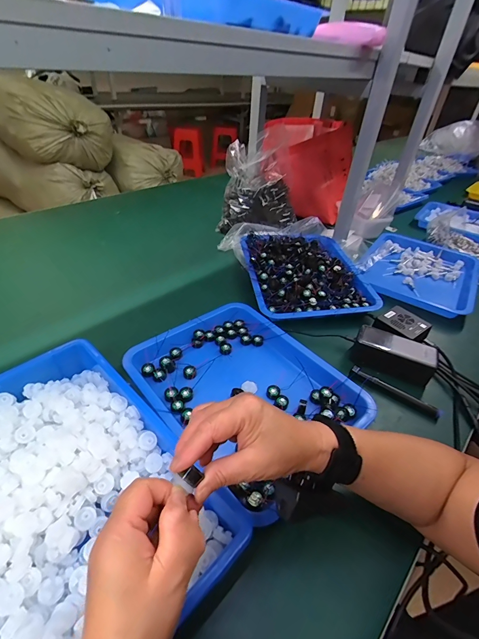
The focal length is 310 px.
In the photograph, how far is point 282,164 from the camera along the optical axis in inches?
37.52

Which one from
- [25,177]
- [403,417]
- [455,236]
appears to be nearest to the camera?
[403,417]

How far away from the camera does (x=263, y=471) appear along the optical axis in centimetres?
25.4

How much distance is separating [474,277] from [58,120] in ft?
6.372

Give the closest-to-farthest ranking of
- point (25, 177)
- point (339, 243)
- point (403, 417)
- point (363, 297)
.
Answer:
point (403, 417)
point (363, 297)
point (339, 243)
point (25, 177)

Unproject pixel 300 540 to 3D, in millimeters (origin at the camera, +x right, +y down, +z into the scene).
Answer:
(69, 251, 356)

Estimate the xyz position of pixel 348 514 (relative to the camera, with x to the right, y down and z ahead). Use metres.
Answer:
(0.128, 0.228, 0.366)

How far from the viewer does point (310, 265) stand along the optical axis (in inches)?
27.80

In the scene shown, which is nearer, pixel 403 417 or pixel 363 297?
pixel 403 417

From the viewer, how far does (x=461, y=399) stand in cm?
50.6

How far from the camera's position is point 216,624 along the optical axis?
291mm

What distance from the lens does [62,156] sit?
1.705 m

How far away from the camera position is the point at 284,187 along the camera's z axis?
0.932 meters

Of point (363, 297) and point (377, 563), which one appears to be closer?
point (377, 563)

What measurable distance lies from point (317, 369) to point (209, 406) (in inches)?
11.13

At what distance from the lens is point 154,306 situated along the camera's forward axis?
2.214 ft

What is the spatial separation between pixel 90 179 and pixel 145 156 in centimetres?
40.5

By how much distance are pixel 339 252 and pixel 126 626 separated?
804mm

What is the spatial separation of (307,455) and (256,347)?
0.318 metres

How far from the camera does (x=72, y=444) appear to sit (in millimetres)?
359

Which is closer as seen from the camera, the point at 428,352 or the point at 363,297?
the point at 428,352

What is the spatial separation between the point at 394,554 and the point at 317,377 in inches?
9.37

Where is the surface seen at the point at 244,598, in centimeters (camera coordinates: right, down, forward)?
(0.5, 27.9, 31.4)
